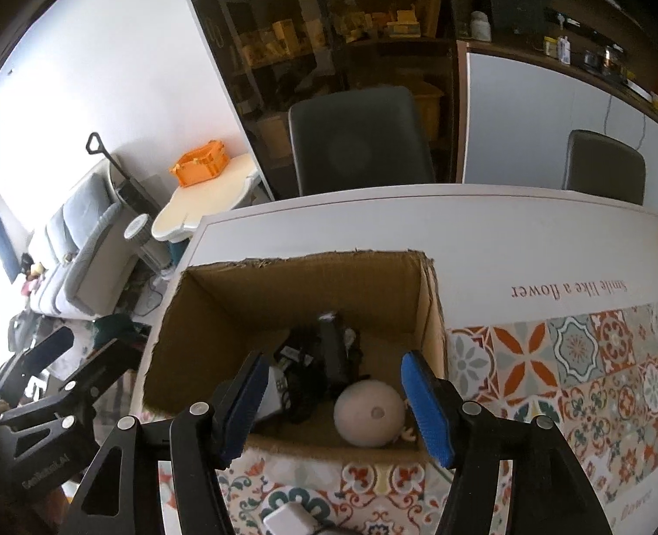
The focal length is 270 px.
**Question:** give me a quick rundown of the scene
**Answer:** A cardboard box sits open on a white table with a patterned tile-style runner, holding some black items and a round pale object. Black gripper arms with blue pads reach in from the bottom. Behind are dark chairs, a glass-front cabinet, a light sofa and a small side table.

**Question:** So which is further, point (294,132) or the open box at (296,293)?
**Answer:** Point (294,132)

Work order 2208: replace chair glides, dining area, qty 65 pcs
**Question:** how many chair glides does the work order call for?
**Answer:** It calls for 65 pcs.

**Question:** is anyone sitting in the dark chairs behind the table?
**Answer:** No, they're empty.

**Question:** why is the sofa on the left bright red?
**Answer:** It isn't red, the sofa on the left is a pale grey-white.

